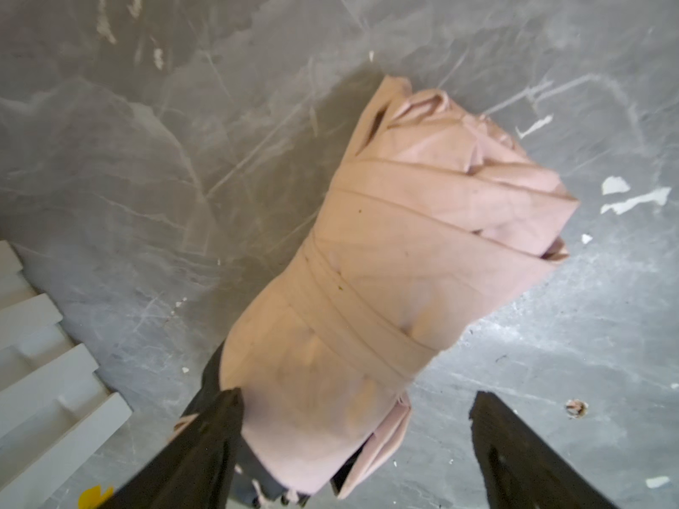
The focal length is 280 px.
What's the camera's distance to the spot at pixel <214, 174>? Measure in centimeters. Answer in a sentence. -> The spot at pixel <214, 174> sits 13.7 centimeters from the camera.
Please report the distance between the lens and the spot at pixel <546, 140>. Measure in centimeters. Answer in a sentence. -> The z-distance from the camera to the spot at pixel <546, 140> is 10.6 centimeters.
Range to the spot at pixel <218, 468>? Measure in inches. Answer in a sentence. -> The camera sees the spot at pixel <218, 468> at a depth of 3.5 inches.
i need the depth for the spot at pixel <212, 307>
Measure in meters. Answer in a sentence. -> Along the camera's viewing axis, the spot at pixel <212, 307> is 0.162 meters out.
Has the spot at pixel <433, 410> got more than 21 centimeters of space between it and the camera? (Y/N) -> N
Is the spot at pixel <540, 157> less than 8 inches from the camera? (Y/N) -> Y
